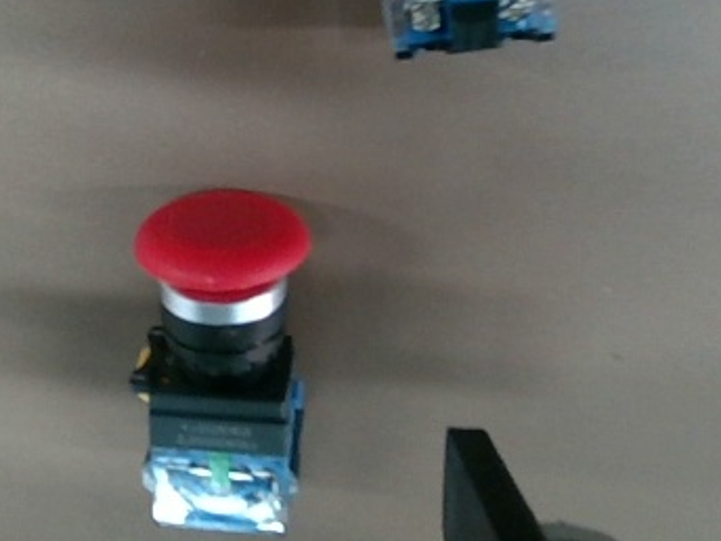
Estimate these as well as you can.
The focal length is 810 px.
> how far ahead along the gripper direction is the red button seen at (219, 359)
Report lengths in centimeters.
1.6 centimeters in the pointing direction.
